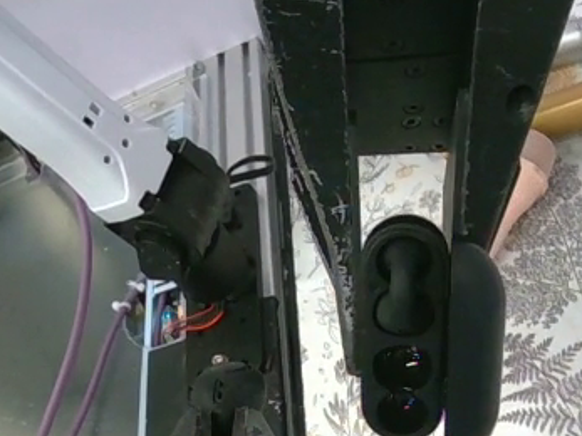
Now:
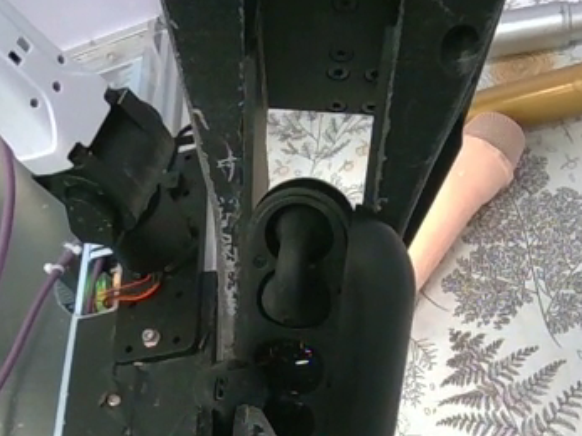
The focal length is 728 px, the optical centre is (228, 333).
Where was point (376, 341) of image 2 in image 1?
[464, 342]
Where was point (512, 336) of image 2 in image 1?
[561, 333]
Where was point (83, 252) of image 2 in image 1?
[146, 288]
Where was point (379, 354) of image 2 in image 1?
[467, 352]
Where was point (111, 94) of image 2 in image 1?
[172, 145]
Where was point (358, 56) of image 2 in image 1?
[427, 108]
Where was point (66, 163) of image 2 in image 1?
[137, 210]
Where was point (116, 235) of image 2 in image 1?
[183, 271]
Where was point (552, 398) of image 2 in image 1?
out of view
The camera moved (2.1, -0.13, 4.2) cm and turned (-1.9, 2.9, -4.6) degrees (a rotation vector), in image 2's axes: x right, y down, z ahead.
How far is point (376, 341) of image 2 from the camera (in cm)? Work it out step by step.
In image 1: (464, 342)
Lens distortion: small
Corrected for the turn = (464, 342) rotated by (1.9, -2.9, 4.6) degrees = (423, 335)
Disparity in x = 423 - 376 = 47 px
Pixels from centre = 423 - 228 = 195 px
Depth = (focal length × move right - pixels from centre × move ahead) / disparity = (728 × 2.1 - 195 × 4.2) / 47 = (1528.8 - 819) / 47 = 709.8 / 47 = 15.1 cm
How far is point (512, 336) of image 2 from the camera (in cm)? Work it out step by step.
In image 1: (561, 333)
Lens distortion: small
Corrected for the turn = (561, 333) rotated by (1.9, -2.9, 4.6) degrees = (517, 334)
Disparity in x = 517 - 512 = 5 px, too small to triangulate
Estimated depth ≈ 44.9 cm
